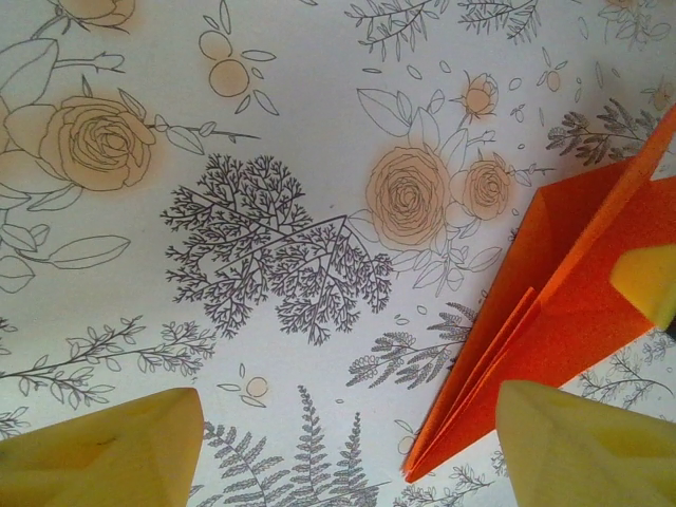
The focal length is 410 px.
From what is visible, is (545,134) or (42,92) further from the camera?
(545,134)

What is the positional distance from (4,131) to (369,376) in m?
0.14

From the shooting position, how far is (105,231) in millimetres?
118

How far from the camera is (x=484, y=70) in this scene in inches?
6.83

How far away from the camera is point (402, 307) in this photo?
0.17 m

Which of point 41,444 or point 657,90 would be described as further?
point 657,90

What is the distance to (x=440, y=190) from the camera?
0.17 meters

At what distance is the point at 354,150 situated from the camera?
0.493 ft

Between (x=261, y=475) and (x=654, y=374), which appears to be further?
(x=654, y=374)

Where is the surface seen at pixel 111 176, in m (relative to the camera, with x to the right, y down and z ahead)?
(-0.066, -0.022, 0.117)

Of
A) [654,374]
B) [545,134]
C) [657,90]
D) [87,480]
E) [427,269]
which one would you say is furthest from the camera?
[654,374]

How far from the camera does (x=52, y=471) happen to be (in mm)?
60

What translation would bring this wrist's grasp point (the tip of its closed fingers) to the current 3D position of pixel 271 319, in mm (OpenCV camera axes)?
(-26, -12, 49)

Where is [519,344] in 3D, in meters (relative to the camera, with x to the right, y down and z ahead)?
(0.083, 0.042, 0.191)

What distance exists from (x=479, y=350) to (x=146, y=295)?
0.456 ft

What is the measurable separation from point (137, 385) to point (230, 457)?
41mm

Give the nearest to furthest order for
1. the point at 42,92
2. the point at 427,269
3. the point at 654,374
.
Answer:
the point at 42,92 → the point at 427,269 → the point at 654,374

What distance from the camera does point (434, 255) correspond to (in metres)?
0.17

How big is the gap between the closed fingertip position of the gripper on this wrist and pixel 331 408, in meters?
0.07

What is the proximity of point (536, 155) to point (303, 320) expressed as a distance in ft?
0.44

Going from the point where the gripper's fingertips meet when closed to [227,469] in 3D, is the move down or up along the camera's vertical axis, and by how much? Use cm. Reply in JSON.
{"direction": "down", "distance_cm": 4.0}

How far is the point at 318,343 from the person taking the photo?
151mm

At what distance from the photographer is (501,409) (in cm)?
9.2

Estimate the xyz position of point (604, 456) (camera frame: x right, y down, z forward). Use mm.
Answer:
(39, 30, 60)

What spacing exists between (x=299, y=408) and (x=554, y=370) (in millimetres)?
120

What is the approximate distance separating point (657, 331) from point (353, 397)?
213 millimetres

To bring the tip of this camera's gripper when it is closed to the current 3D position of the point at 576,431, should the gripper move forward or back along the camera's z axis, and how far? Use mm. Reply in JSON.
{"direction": "back", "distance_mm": 26}
